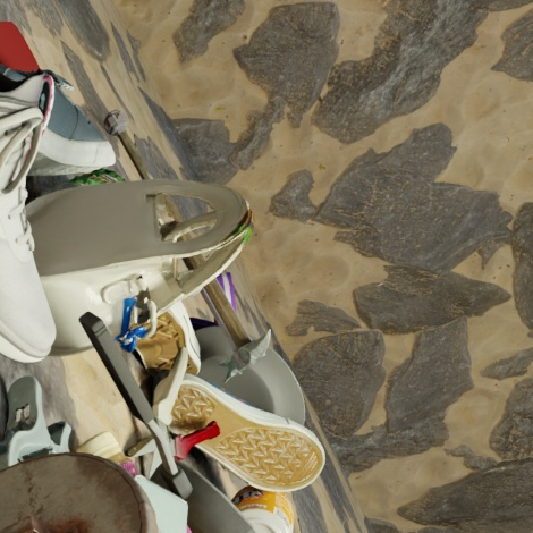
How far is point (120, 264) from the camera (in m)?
0.792
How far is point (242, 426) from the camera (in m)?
1.145
